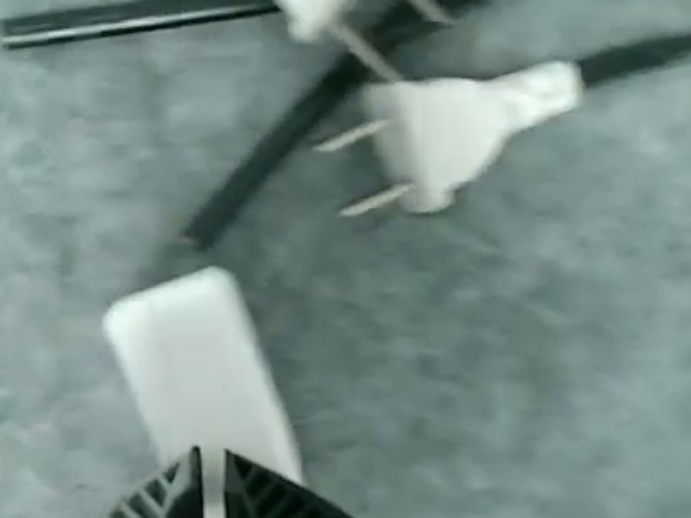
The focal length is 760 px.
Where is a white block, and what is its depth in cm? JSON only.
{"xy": [192, 360], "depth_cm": 13.2}
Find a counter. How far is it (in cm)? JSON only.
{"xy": [621, 443], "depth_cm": 14.3}
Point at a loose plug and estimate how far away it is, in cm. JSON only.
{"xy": [447, 127], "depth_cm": 12.4}
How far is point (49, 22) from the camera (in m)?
0.12
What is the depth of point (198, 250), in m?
0.13
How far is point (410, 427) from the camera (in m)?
0.14
